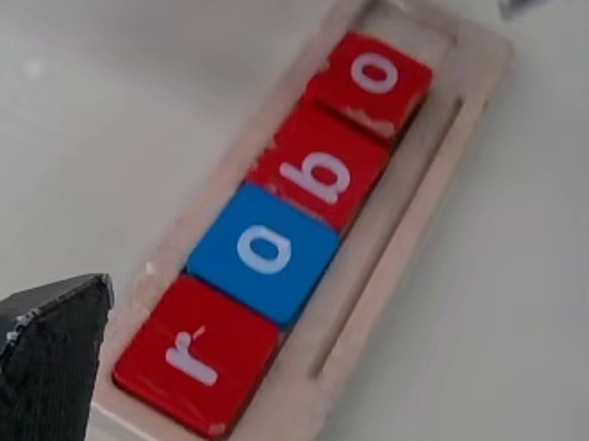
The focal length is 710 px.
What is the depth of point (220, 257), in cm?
18.0
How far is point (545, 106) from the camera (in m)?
0.222
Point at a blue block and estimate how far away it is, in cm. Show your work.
Pixel: (263, 254)
Edges: (215, 223), (315, 283)
Span in the image = √((315 − 215)² + (283 − 223)²) = 117 px
Real span ≈ 3.0 cm
Depth = focal length × real span ÷ span in the image = 710 × 3.0 ÷ 117 = 18.2 cm
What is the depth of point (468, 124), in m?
0.214
